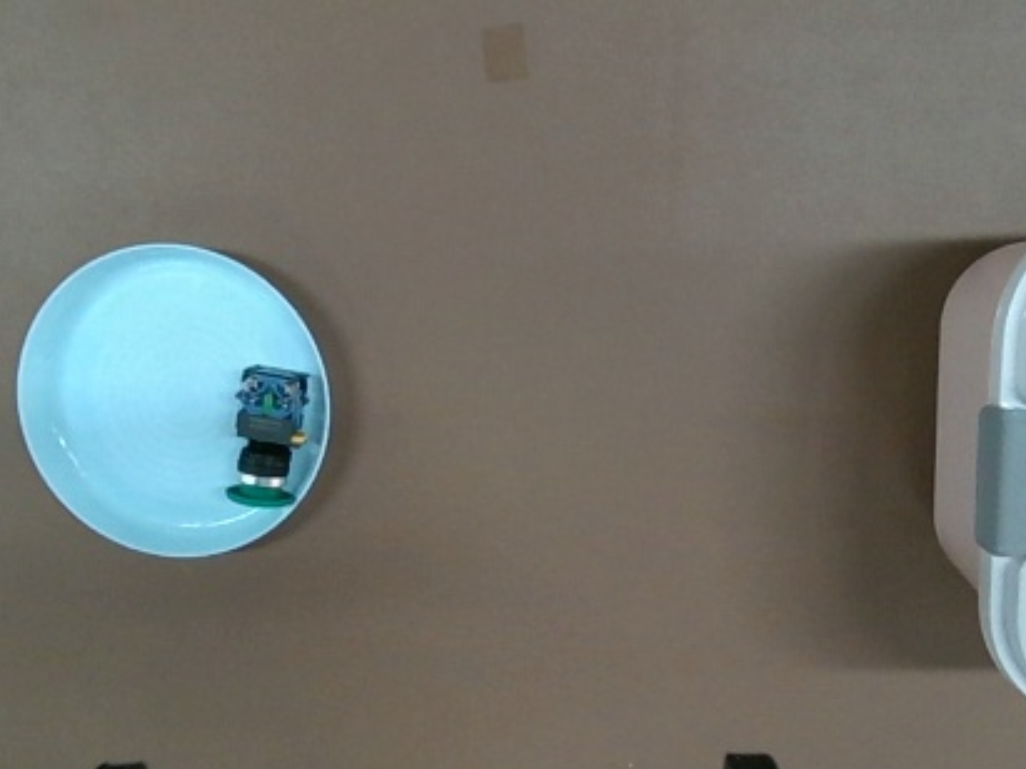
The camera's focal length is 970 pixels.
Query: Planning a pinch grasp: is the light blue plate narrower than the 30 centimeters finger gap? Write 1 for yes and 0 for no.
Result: 1
